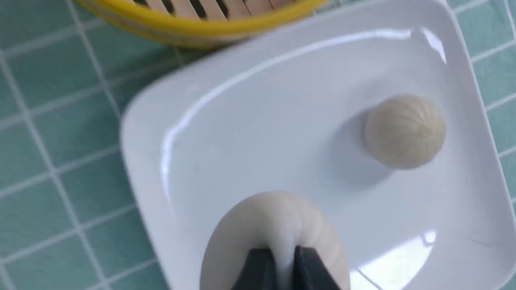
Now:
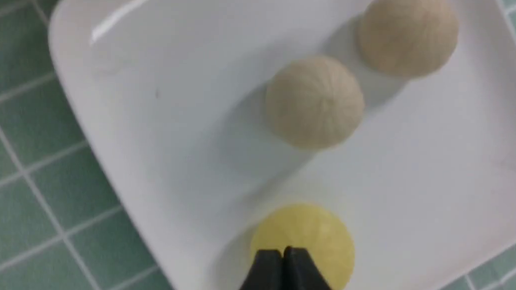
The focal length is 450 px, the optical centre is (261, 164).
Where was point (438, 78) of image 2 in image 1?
[423, 166]
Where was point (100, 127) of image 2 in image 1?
[151, 198]
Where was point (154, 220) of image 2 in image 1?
[186, 273]
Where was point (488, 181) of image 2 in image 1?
[454, 251]
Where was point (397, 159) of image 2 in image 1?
[383, 231]
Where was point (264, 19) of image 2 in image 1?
[288, 112]
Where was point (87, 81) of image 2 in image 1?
[145, 162]
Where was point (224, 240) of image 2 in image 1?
hidden
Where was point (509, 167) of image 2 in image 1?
[472, 243]
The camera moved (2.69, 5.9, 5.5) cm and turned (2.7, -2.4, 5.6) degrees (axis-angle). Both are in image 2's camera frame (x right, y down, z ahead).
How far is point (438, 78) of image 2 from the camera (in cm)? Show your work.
Match in image 1: (423, 166)
Lens distortion: small
Without the rotation = (423, 166) rotated by (-2.7, 2.4, -5.6) degrees = (445, 170)
Disparity in y = 170 - 78 = 92 px
Pixels from centre = 170 - 164 = 6 px
Depth = (focal length × move down - pixels from centre × move ahead) / disparity = (450 × 5.9 - 6 × 5.5) / 92 = (2655 - 33) / 92 = 2622 / 92 = 28.5 cm
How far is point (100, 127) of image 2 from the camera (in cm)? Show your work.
Match in image 1: (151, 198)
Lens distortion: small
Without the rotation = (151, 198) rotated by (-2.7, 2.4, -5.6) degrees = (175, 229)
Disparity in y = 229 - 127 = 102 px
Pixels from centre = 229 - 164 = 65 px
Depth = (focal length × move down - pixels from centre × move ahead) / disparity = (450 × 5.9 - 65 × 5.5) / 102 = (2655 - 357.5) / 102 = 2297.5 / 102 = 22.5 cm
